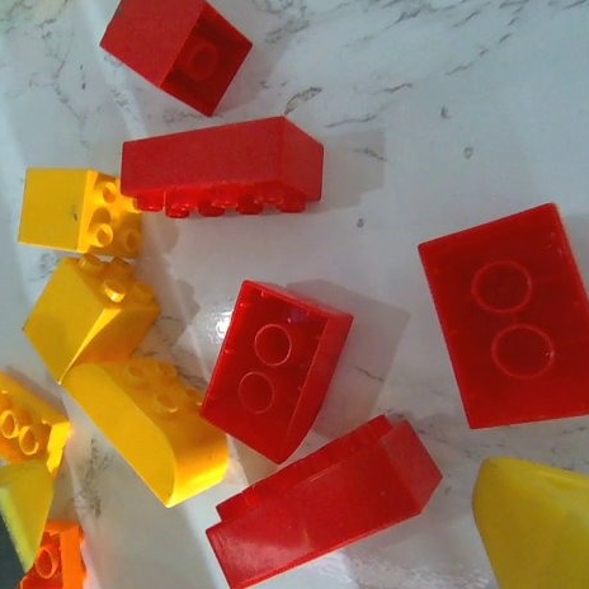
### The square yellow brick at (78, 211) — left of the gripper or not?
Yes

### how much further forward from the fingertips to the curved yellow brick at (137, 399)
No need to be exact. Answer in a sentence.
In the pointing direction, the distance still to close between the jaws and the curved yellow brick at (137, 399) is 7 cm.

### Give me the side offset to the curved yellow brick at (137, 399), measured from the fingertips. No need to be exact. Answer in a sentence.
The left/right displacement of the curved yellow brick at (137, 399) relative to the tool tip is 3 cm to the left.

